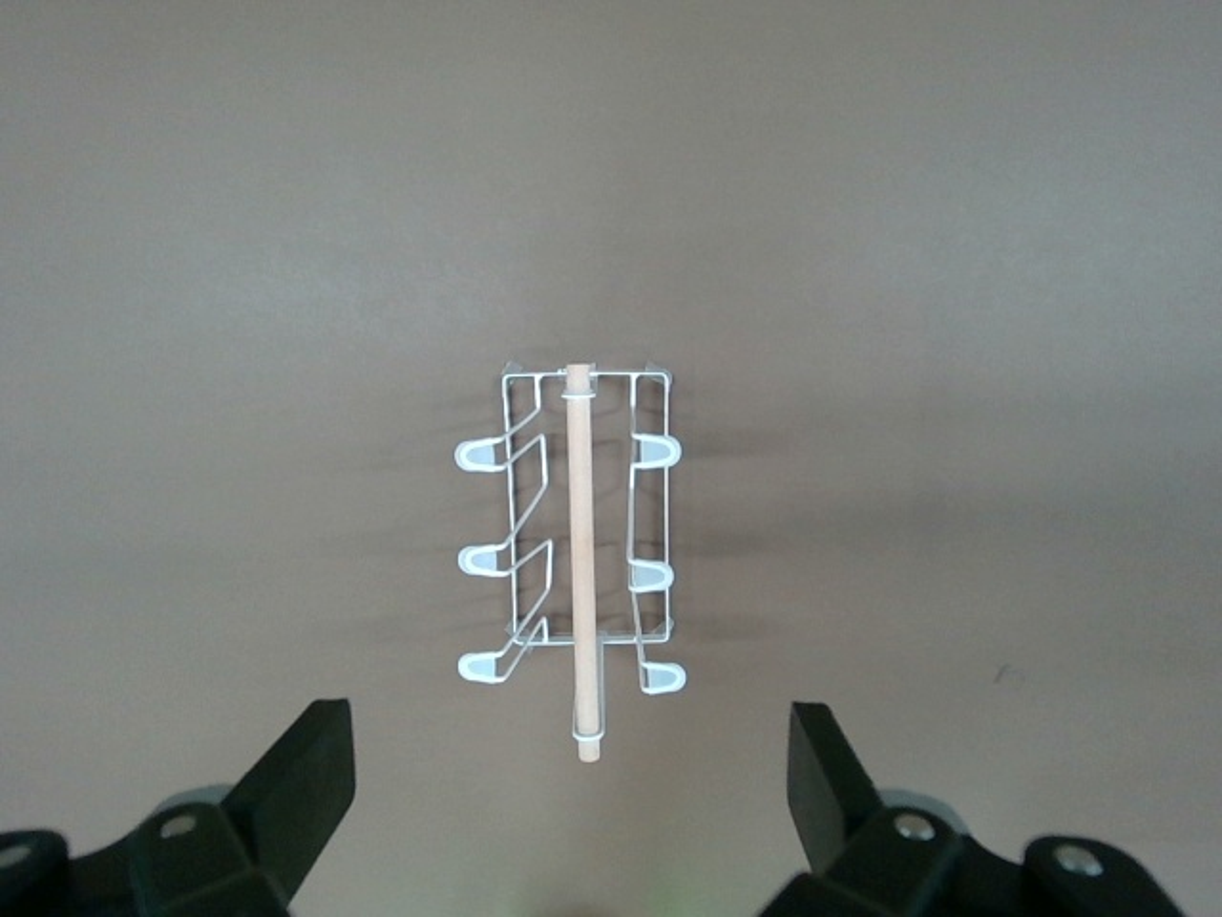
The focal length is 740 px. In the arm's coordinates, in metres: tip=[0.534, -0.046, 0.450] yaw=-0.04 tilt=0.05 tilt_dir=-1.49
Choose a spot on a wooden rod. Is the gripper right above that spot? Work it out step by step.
Wooden rod: pixel (579, 390)
Where the gripper would land: (597, 508)
Gap right in the image ~ -0.009 m
Gap up in the image ~ 0.070 m
Image right, in the arm's axes = (cos(yaw), sin(yaw)) = (cos(-0.04), sin(-0.04)) = (0.999, -0.040)
Image up, in the arm's axes = (-sin(yaw), cos(yaw)) = (0.040, 0.999)
Move = gap right * image right + gap up * image up = -0.009 * (0.999, -0.040) + 0.070 * (0.040, 0.999) = (-0.006, 0.070) m
New position = tip + move = (0.534, -0.046) + (-0.006, 0.070) = (0.528, 0.024) m
Length of the move = sqrt((-0.006)**2 + 0.070**2) = 0.070 m
Lined up (within 0.02 m)? 0.070 >= 0.02, so no
